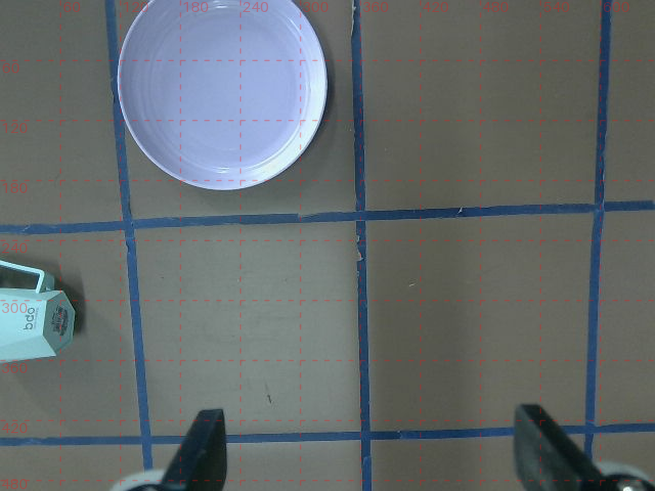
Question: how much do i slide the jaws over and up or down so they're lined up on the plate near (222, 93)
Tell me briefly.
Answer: Approximately 0.122 metres left and 0.174 metres up.

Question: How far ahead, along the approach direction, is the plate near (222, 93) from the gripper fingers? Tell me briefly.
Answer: 0.332 metres more.

